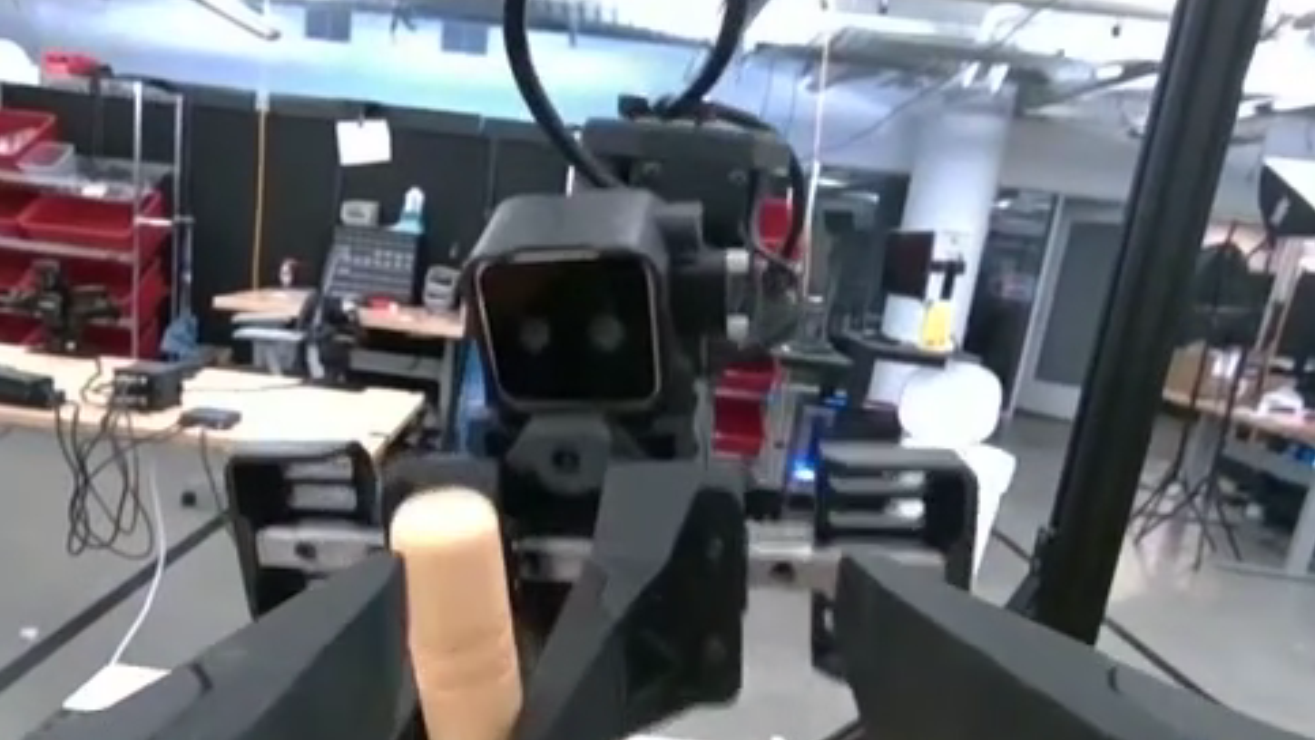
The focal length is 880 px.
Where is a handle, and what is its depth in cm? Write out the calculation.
Location: (464, 684)
Edges: (427, 718), (521, 703)
Size in pixels = sqrt((521 - 427)^2 + (718 - 703)^2) = 95 px
Actual size: about 1.5 cm
Depth = focal length * actual size / size in pixels = 880 * 1.5 / 95 = 13.9 cm
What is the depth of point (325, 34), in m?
4.912
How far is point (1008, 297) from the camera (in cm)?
487.8
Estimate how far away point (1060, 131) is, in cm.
477.7
